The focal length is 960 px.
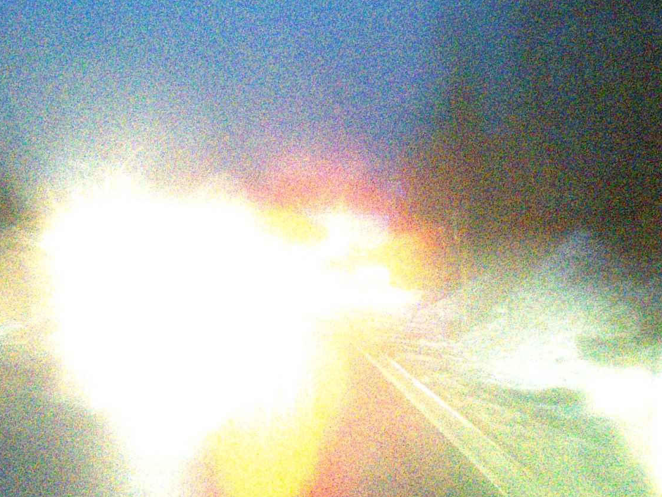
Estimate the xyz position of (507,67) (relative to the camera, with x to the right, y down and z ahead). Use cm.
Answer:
(445, -438, 2447)

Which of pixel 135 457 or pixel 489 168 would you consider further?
pixel 489 168

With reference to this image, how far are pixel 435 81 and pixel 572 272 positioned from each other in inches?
1570

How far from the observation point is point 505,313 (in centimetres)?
2114

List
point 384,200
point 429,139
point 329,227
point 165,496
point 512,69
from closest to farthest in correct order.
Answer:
point 165,496 < point 512,69 < point 384,200 < point 329,227 < point 429,139

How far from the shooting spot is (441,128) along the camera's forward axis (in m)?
58.5

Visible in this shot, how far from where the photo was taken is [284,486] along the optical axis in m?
7.01

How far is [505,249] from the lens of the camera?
29359 millimetres

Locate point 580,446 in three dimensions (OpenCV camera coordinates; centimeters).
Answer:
(213, 162, 820)

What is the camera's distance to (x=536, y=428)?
9.00 m

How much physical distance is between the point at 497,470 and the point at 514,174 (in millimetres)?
20035

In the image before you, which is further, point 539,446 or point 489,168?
point 489,168

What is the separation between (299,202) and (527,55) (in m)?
17.9

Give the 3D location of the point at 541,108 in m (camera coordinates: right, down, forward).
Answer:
(5.30, -3.33, 24.24)

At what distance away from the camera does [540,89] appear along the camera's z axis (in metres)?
24.4

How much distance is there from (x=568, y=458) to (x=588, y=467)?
0.34 m

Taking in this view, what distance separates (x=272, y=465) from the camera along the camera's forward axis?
7.56m

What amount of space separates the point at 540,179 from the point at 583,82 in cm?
286

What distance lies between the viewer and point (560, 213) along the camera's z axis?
24537 millimetres

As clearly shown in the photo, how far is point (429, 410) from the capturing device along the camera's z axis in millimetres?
10632

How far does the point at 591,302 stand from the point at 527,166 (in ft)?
21.7

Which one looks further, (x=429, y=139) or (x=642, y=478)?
(x=429, y=139)

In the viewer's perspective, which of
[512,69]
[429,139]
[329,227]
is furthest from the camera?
[429,139]
